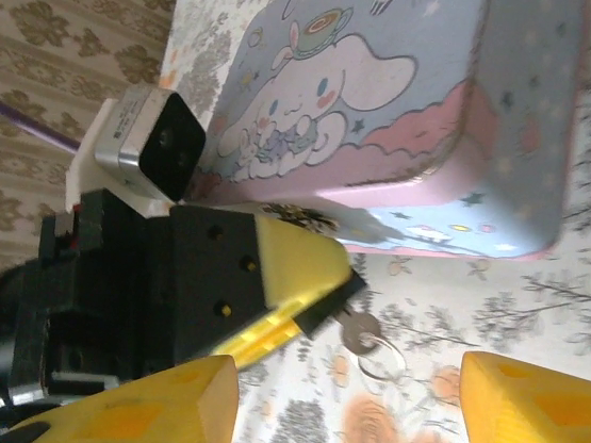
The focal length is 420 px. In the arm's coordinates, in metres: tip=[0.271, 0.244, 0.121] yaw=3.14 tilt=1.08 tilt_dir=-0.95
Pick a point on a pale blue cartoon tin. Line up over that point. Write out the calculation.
Pale blue cartoon tin: pixel (426, 99)
Going straight down, the gripper lands at: (550, 370)
Gap right in the picture ≈ 0.020 m, ignoring height (the point only appears left of the landing spot because of the viewpoint)
Gap up in the picture ≈ 0.070 m
Picture right, in the arm's axes = (cos(yaw), sin(yaw)) = (cos(3.14), sin(3.14)) = (-1.000, 0.002)
Picture up, in the arm's axes = (-sin(yaw), cos(yaw)) = (-0.002, -1.000)
Move = gap right * picture right + gap up * picture up = 0.020 * (-1.000, 0.002) + 0.070 * (-0.002, -1.000) = (-0.020, -0.070) m
Goal = tip + move = (0.271, 0.244) + (-0.020, -0.070) = (0.251, 0.174) m
Length of the move = sqrt((-0.020)^2 + (-0.070)^2) = 0.073 m
Lined up before the move (within 0.02 m)? 0.073 >= 0.02, so no
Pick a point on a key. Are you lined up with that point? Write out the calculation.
Key: pixel (360, 331)
Going straight down, the gripper lands at: (550, 370)
Gap right in the picture ≈ -0.101 m
Gap up in the picture ≈ 0.024 m
Picture right, in the arm's axes = (cos(yaw), sin(yaw)) = (cos(3.14), sin(3.14)) = (-1.000, 0.002)
Picture up, in the arm's axes = (-sin(yaw), cos(yaw)) = (-0.002, -1.000)
Move = gap right * picture right + gap up * picture up = -0.101 * (-1.000, 0.002) + 0.024 * (-0.002, -1.000) = (0.101, -0.024) m
Goal = tip + move = (0.271, 0.244) + (0.101, -0.024) = (0.372, 0.220) m
Length of the move = sqrt(0.101^2 + (-0.024)^2) = 0.104 m
Lined up (within 0.02 m)? 0.104 >= 0.02, so no
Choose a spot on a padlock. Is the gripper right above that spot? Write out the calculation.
Padlock: pixel (343, 288)
Going straight down, the gripper lands at: (550, 370)
Gap right in the picture ≈ -0.048 m
Gap up in the picture ≈ 0.033 m
Picture right, in the arm's axes = (cos(yaw), sin(yaw)) = (cos(3.14), sin(3.14)) = (-1.000, 0.002)
Picture up, in the arm's axes = (-sin(yaw), cos(yaw)) = (-0.002, -1.000)
Move = gap right * picture right + gap up * picture up = -0.048 * (-1.000, 0.002) + 0.033 * (-0.002, -1.000) = (0.048, -0.033) m
Goal = tip + move = (0.271, 0.244) + (0.048, -0.033) = (0.319, 0.211) m
Length of the move = sqrt(0.048^2 + (-0.033)^2) = 0.058 m
Lined up (within 0.02 m)? 0.058 >= 0.02, so no
